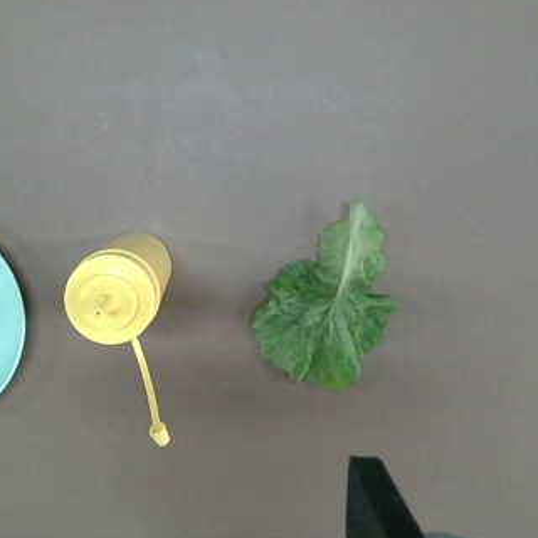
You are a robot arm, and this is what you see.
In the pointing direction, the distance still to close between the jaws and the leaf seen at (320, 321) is 41.1 centimetres.
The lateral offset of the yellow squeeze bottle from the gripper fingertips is 4.7 centimetres to the left.
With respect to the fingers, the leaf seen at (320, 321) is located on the right.
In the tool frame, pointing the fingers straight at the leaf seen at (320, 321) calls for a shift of 11.7 centimetres to the right and 6.4 centimetres down.
